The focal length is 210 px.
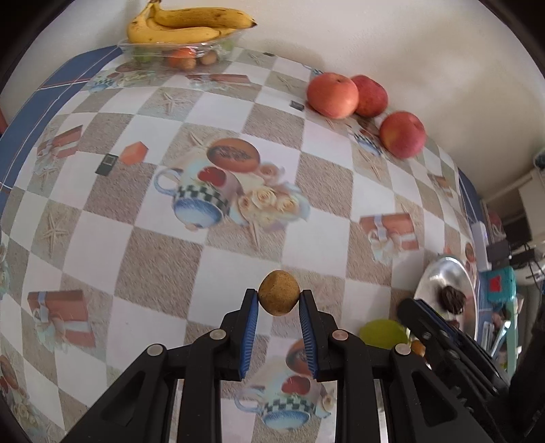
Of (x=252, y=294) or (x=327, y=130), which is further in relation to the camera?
(x=327, y=130)

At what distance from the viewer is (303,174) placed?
205 mm

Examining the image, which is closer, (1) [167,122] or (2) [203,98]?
(1) [167,122]

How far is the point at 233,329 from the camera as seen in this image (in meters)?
0.080

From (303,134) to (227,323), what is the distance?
21.4 cm

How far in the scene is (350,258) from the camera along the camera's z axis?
19.7 centimetres

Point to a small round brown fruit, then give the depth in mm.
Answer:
(279, 297), 112 mm

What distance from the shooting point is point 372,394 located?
4.4 cm

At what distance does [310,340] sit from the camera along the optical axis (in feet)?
0.258

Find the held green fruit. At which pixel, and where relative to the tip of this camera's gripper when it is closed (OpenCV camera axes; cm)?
(382, 334), offset (9.6, 5.0, 2.7)

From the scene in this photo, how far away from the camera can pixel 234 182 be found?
0.182m

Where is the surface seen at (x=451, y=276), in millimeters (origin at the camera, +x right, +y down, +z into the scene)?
(264, 56, 231)

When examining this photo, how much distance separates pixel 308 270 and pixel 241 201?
0.084 m

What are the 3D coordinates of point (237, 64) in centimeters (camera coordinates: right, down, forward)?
(-6.2, -28.0, 24.5)

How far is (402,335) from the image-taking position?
0.146 meters

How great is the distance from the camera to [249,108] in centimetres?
21.1

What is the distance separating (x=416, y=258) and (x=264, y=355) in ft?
0.706

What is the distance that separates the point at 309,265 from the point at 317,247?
0.019 metres

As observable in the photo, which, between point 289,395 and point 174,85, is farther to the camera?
point 174,85
